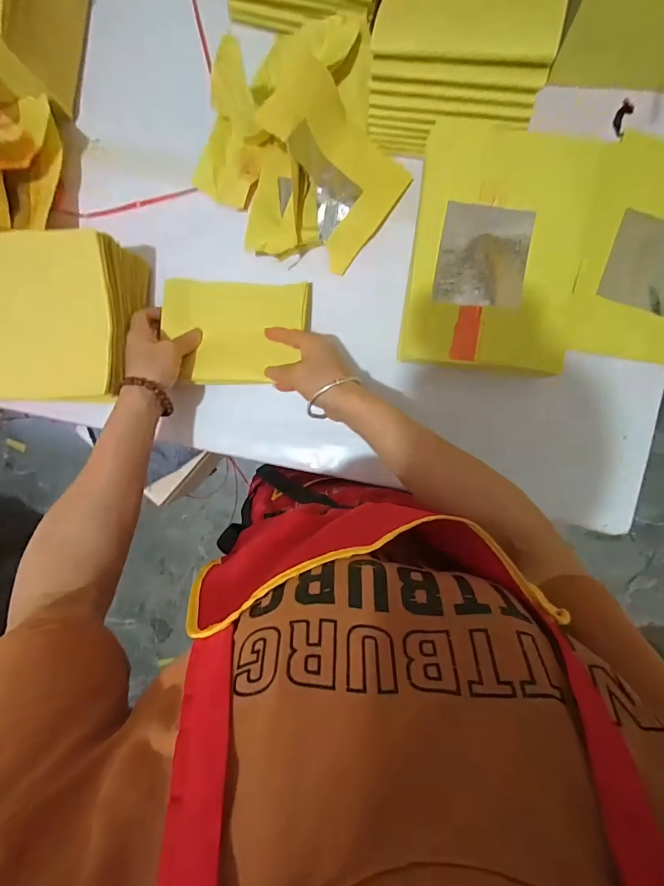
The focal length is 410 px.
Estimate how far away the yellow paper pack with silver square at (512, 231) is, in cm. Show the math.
Edge pixels: (516, 129), (483, 367)
Actual size ≈ 24.5 cm
Size in the image = √((516 - 483)² + (367 - 129)²) = 240 px
Distance = focal length × actual size / size in the image = 410 × 24.5 / 240 = 41.9 cm
